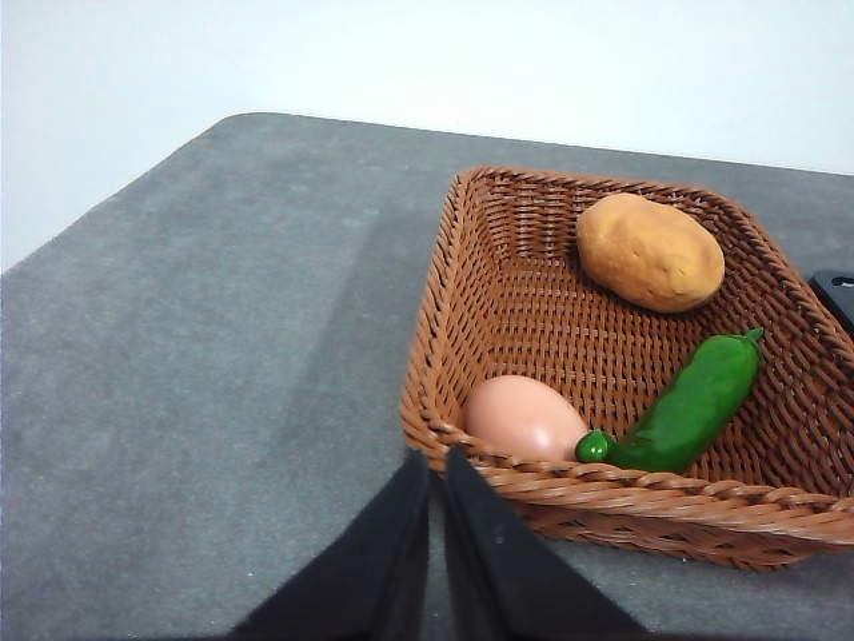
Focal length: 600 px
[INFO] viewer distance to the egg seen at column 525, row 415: 24 cm
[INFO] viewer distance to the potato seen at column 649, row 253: 35 cm
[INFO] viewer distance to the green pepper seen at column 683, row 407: 27 cm
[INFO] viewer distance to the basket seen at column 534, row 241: 43 cm
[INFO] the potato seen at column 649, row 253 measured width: 6 cm
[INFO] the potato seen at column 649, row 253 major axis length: 9 cm
